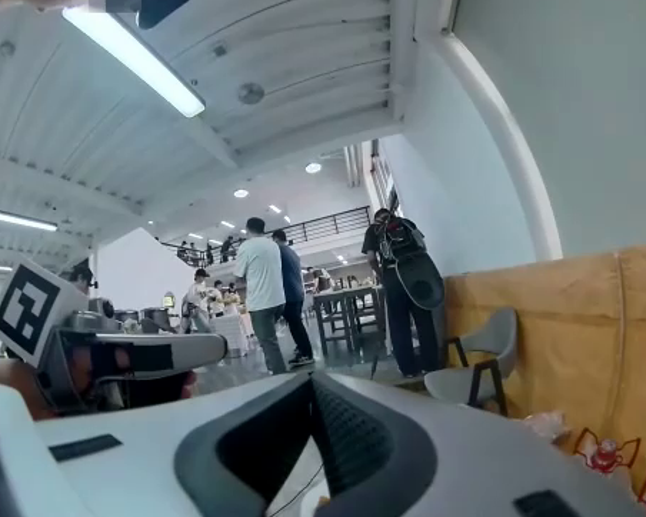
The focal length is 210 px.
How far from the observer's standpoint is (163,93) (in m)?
1.04

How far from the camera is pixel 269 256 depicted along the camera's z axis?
1.91m

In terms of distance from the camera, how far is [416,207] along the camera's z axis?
2.48 m

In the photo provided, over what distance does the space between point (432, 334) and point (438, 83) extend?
1927mm

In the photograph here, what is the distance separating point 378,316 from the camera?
256.3 cm

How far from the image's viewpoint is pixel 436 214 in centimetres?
193.7

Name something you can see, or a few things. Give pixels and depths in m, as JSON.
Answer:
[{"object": "person", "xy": [262, 282], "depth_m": 1.836}]

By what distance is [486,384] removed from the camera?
2.750 feet

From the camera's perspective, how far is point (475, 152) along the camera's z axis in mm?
1088

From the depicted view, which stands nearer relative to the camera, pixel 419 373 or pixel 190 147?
pixel 419 373

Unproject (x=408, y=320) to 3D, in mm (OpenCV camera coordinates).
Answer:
(721, 519, 1722)

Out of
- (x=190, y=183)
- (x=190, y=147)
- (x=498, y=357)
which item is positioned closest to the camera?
(x=498, y=357)

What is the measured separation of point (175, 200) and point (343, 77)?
8.329 ft

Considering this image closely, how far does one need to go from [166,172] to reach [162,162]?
0.718 ft

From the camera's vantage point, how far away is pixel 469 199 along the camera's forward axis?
1.30 meters

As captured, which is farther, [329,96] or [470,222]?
[329,96]

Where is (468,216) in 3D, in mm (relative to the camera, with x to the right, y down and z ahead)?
(1025, -302, 1371)

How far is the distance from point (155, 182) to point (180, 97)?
69.44 inches
